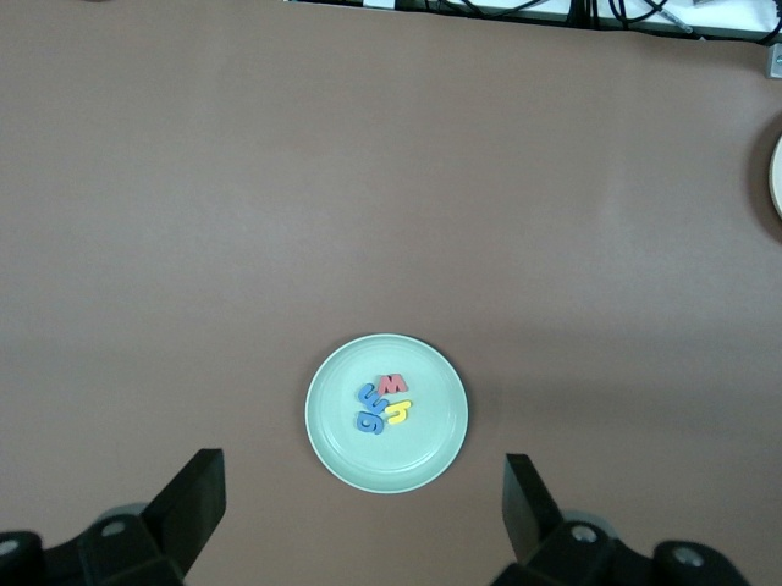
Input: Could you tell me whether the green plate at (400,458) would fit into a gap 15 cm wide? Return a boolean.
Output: false
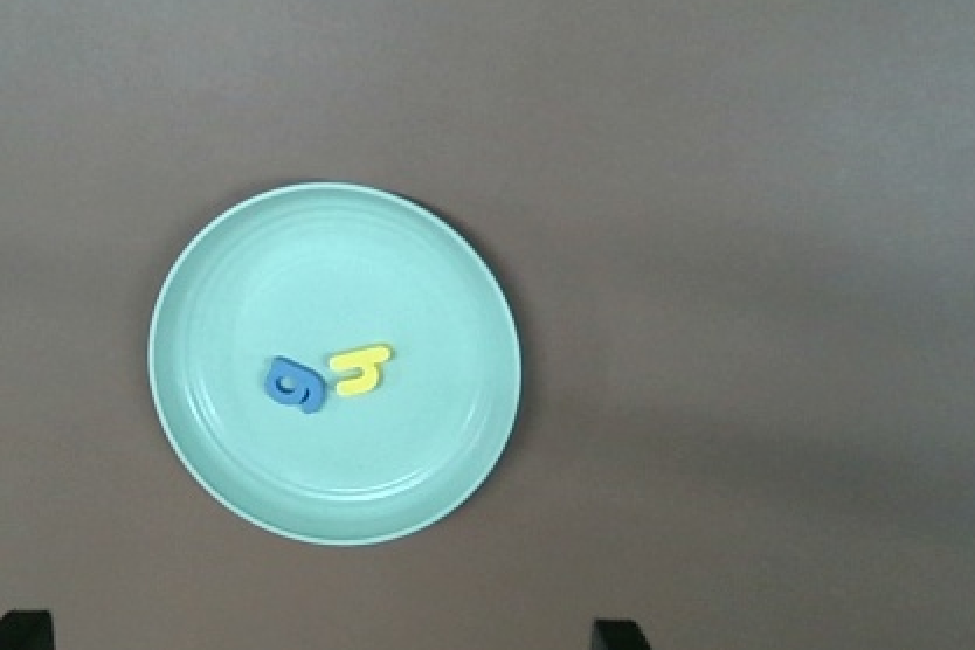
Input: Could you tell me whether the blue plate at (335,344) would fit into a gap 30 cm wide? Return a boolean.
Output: true
